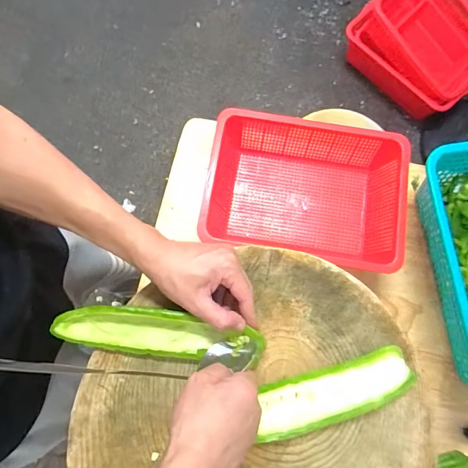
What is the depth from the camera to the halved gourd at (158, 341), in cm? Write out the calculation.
Opposite edges: (53, 320), (266, 345)
Actual size parallel to the image plane ~ 24.4 cm
Size in the image = sqrt((266 - 53)**2 + (345 - 320)**2) = 214 px
Focal length ~ 370 px
Distance from the camera = focal length * actual size / size in the image = 370 * 24.4 / 214 = 42.2 cm
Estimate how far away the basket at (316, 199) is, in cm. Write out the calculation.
Opposite edges: (208, 173), (407, 206)
Actual size parallel to the image plane ~ 33.0 cm
Size in the image = sqrt((407 - 208)**2 + (206 - 173)**2) = 202 px
Distance from the camera = focal length * actual size / size in the image = 370 * 33.0 / 202 = 60.4 cm
